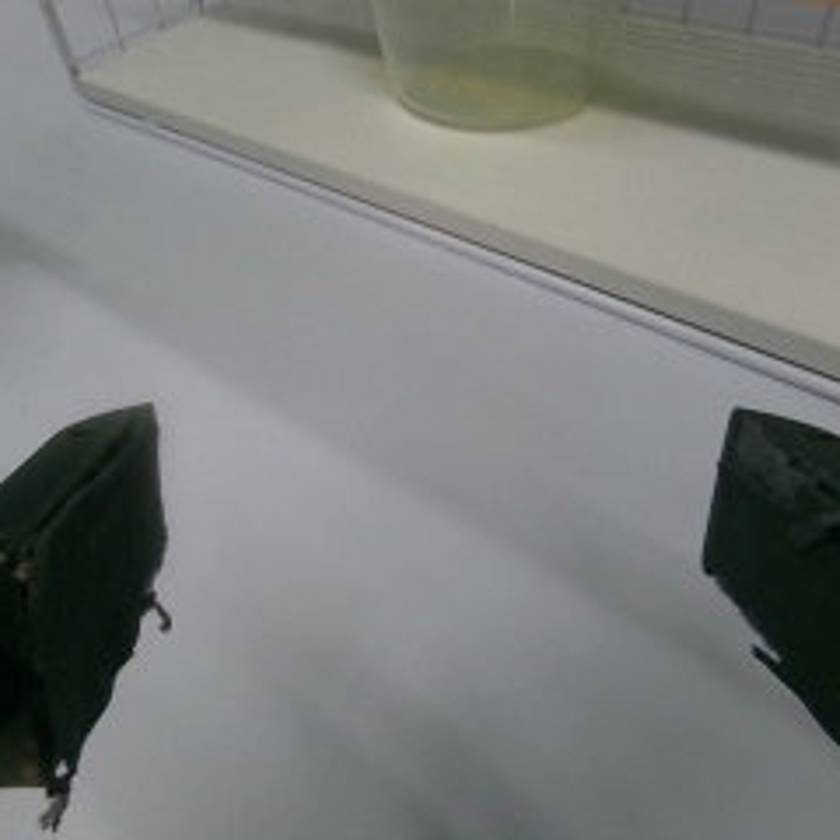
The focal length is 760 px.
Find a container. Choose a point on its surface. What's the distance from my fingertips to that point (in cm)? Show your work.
Where the fingertips would meet: pixel (419, 463), depth ≈ 11.2 cm
Container: pixel (491, 61), depth ≈ 24.3 cm
Ahead = object depth − fingertip depth = 24.3 − 11.2 = 13.1 cm
Right of the fingertips ≈ 3.4 cm
Down from the fingertips ≈ -12.1 cm
Distance = √(ahead² + right² + down²) = √(13.1² + 3.4² + (-12.1)²) = 18.2 cm
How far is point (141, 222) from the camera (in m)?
0.280
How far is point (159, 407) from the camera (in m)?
0.213
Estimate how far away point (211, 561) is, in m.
0.177
